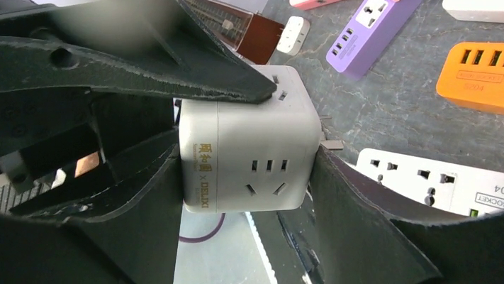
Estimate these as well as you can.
closer_to_gripper the white socket block at (296, 28) vs the purple socket block at (359, 52): The purple socket block.
